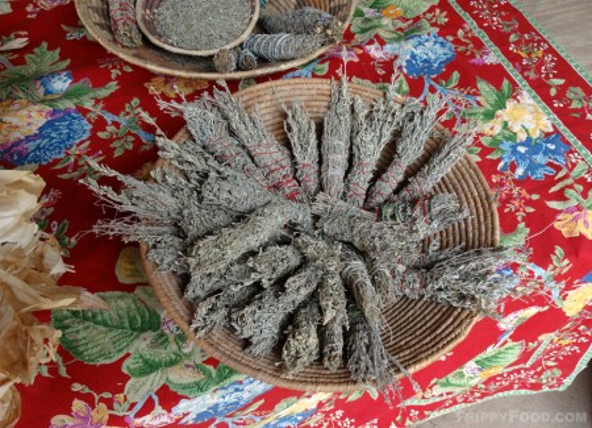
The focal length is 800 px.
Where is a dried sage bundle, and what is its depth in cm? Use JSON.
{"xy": [336, 141], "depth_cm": 95.2}
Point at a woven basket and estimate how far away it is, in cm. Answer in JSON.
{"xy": [404, 316], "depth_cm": 89.2}
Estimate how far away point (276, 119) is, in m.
0.980
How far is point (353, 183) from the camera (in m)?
0.950
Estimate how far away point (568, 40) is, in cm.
121.5
